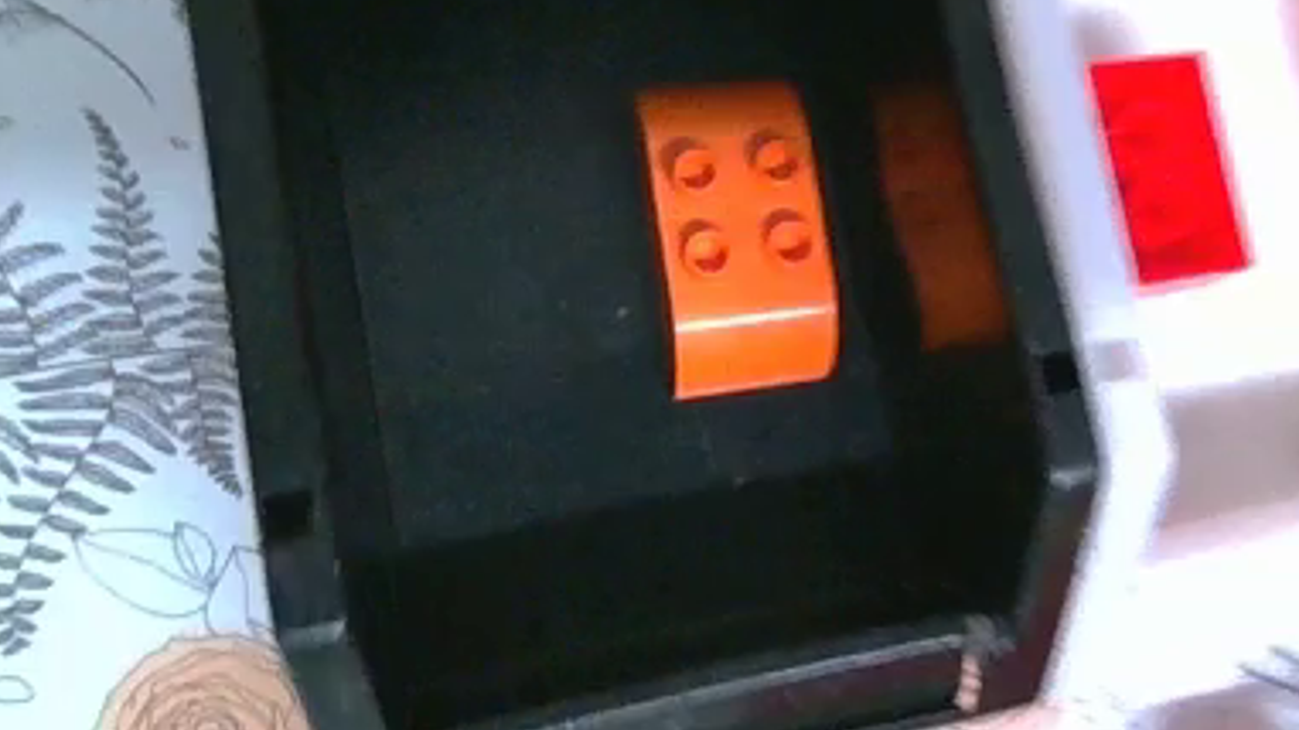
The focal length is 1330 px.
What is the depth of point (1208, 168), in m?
0.276
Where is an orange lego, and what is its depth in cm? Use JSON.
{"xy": [744, 243], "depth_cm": 25.4}
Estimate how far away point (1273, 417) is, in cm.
29.8
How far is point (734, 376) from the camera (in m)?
0.259
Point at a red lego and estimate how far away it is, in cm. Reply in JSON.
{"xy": [1154, 100], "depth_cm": 27.6}
